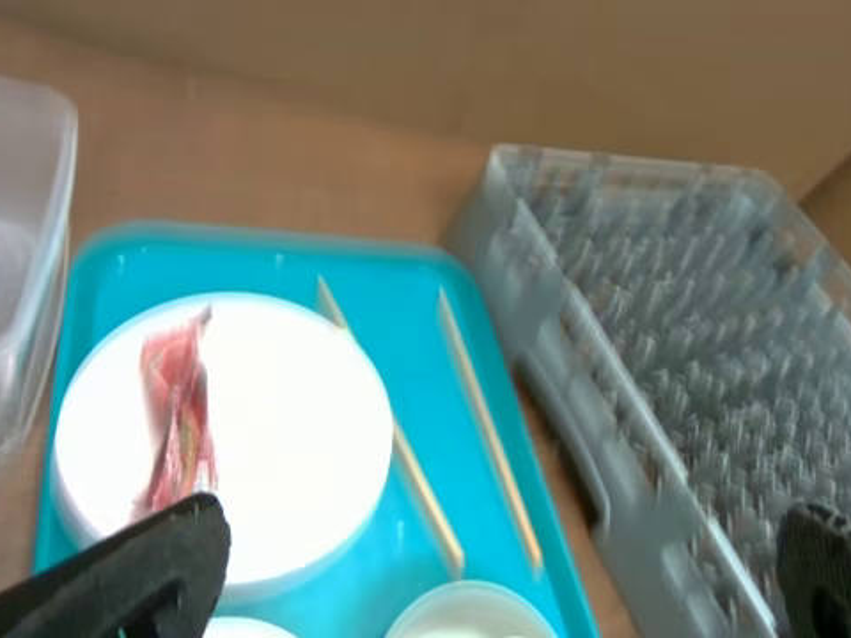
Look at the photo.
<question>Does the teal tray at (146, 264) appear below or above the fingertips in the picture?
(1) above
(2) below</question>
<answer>(1) above</answer>
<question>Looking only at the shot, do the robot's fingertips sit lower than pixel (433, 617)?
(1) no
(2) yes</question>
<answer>(1) no</answer>
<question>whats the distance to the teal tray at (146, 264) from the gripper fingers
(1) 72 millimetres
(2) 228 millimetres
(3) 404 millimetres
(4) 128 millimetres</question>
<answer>(3) 404 millimetres</answer>
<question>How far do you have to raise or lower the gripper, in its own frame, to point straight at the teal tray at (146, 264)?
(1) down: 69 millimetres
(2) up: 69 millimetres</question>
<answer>(1) down: 69 millimetres</answer>
